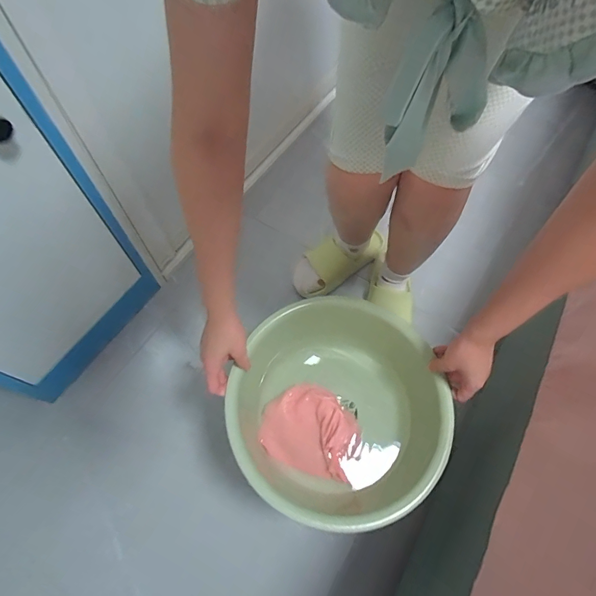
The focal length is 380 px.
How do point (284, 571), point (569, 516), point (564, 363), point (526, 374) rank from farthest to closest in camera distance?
point (284, 571) → point (526, 374) → point (564, 363) → point (569, 516)

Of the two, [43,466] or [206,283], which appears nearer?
[206,283]

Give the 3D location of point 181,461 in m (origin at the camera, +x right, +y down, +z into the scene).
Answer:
(-0.244, 0.342, 0.797)

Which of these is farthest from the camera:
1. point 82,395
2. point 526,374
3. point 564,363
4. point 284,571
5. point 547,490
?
point 82,395

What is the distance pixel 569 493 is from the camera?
371 millimetres

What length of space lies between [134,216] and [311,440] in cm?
52.3

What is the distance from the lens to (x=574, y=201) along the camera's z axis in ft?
1.134

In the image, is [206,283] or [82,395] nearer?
[206,283]

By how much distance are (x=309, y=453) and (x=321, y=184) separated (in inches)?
34.61

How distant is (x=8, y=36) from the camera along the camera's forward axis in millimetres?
407

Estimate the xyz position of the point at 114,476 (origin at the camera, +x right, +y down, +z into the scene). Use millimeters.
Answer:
(-356, 345, 737)

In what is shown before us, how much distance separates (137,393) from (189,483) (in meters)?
0.214

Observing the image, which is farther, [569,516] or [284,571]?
[284,571]

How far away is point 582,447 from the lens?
15.25 inches

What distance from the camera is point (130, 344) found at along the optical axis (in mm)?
838

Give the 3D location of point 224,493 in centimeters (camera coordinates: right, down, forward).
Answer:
(-15.0, 40.1, 78.2)

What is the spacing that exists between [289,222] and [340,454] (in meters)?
0.792

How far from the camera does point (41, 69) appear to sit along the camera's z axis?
0.456m

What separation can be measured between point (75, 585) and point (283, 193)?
1022 mm

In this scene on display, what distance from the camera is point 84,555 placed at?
664mm

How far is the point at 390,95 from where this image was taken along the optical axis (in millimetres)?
285

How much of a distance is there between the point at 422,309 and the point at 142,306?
0.652m

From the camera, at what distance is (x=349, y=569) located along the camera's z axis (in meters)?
0.676
